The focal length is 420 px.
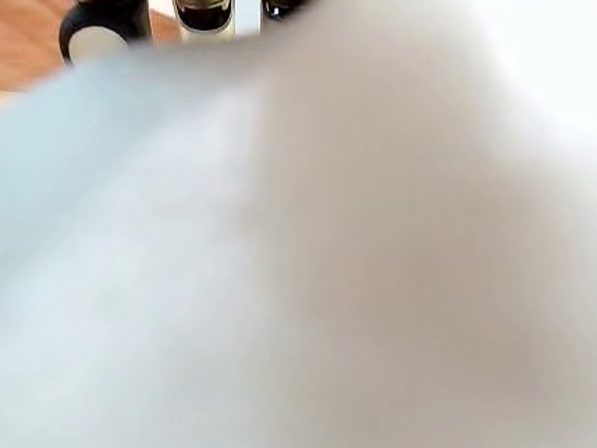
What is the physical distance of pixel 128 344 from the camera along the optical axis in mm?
66

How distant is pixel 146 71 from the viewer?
0.254ft

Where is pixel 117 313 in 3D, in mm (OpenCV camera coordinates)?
(-30, 15, 68)

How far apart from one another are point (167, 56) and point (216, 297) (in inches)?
1.81

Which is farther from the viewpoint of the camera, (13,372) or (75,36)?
(75,36)

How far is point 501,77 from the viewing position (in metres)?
0.056

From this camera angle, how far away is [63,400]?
6.5cm

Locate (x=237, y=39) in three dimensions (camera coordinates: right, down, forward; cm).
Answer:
(-1.1, -3.3, 7.4)

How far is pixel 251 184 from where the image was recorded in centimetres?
7.0

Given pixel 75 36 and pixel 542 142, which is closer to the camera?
pixel 542 142

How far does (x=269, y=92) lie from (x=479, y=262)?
0.135 feet

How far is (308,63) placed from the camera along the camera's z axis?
66mm

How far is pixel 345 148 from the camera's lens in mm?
64

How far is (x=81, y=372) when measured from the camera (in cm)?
6.6

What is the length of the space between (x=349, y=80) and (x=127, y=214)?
0.144 ft

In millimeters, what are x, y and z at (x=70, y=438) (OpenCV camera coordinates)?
(-36, 34, 63)

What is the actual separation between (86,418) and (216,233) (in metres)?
0.036

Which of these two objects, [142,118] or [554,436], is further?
[142,118]

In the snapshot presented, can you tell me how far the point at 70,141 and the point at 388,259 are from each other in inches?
2.53

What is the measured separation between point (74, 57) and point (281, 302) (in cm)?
7.4

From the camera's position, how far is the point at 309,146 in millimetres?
67
